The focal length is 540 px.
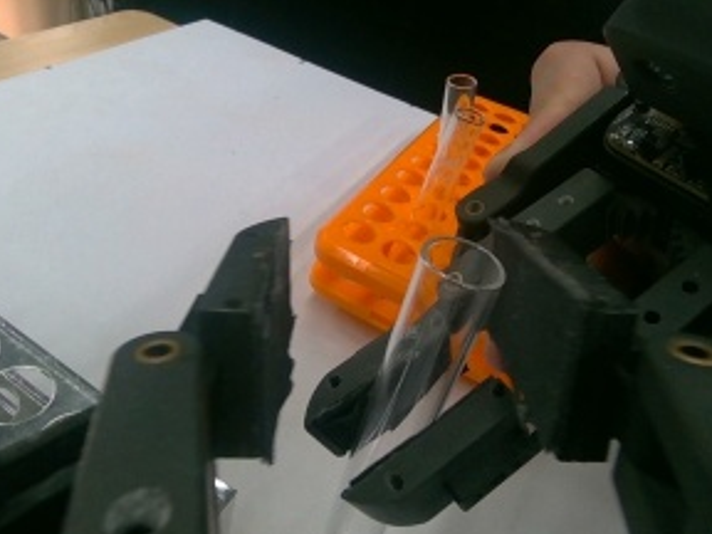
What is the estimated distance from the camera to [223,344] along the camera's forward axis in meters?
0.075

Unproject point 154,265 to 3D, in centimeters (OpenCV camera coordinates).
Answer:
(-11.0, -0.1, 28.8)

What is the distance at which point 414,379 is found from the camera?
0.340ft

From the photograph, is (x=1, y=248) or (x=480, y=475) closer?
(x=480, y=475)

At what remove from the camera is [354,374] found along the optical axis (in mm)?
124

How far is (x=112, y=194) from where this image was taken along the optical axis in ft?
1.061

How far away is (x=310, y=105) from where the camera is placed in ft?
1.526

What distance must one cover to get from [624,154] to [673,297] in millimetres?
36

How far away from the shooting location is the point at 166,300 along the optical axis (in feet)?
0.895

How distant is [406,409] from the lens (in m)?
0.106

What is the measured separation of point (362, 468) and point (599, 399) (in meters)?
0.058

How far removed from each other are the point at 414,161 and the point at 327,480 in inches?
7.87

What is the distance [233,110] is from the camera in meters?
0.430

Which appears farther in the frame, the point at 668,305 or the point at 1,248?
the point at 1,248

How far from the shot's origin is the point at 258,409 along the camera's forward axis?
0.078m

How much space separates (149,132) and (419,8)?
81.4 centimetres

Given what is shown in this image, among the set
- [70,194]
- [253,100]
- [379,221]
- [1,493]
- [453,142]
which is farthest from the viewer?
[253,100]

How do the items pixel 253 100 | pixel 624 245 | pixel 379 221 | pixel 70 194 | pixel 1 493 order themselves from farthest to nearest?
pixel 253 100
pixel 70 194
pixel 379 221
pixel 624 245
pixel 1 493

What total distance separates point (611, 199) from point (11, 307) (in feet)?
0.842

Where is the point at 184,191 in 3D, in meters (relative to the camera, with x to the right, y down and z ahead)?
(-0.111, -0.049, 0.340)

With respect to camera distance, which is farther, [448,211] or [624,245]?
[448,211]

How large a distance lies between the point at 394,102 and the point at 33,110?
30.2 cm

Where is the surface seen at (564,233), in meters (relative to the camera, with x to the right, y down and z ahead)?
(0.049, -0.008, 0.129)
